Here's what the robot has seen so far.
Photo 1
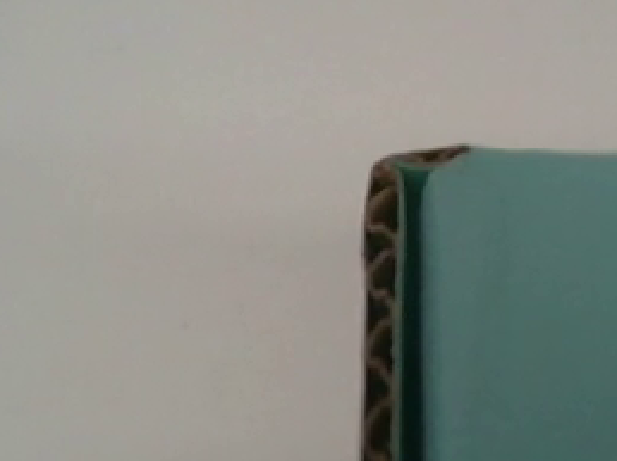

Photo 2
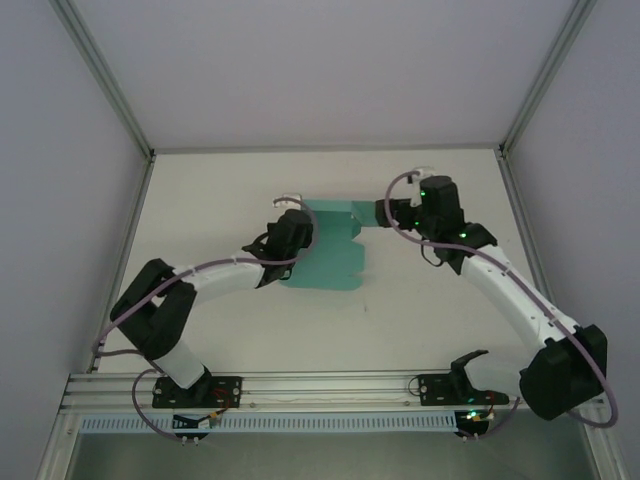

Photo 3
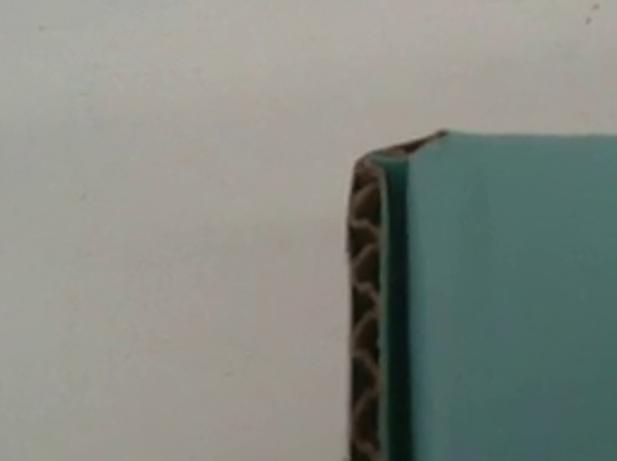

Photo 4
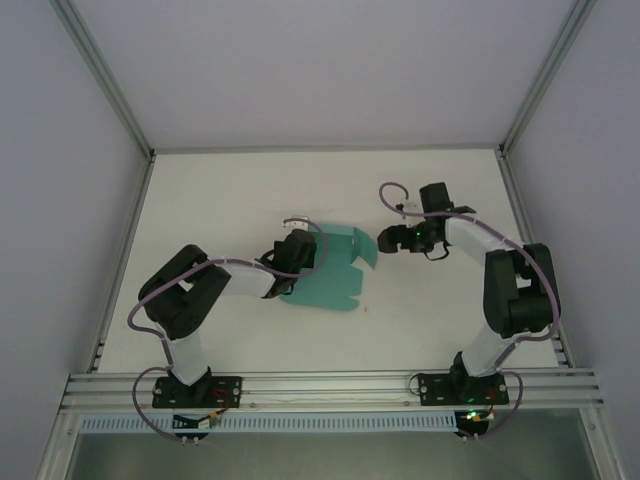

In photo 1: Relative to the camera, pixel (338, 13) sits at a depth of 372 mm.
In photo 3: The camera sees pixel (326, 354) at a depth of 155 mm.
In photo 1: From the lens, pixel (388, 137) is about 324 mm away.
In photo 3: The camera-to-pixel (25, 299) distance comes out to 171 mm.
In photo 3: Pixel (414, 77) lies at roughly 190 mm from the camera.
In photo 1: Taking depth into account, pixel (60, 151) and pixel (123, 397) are 103 mm apart.
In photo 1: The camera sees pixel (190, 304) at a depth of 281 mm.
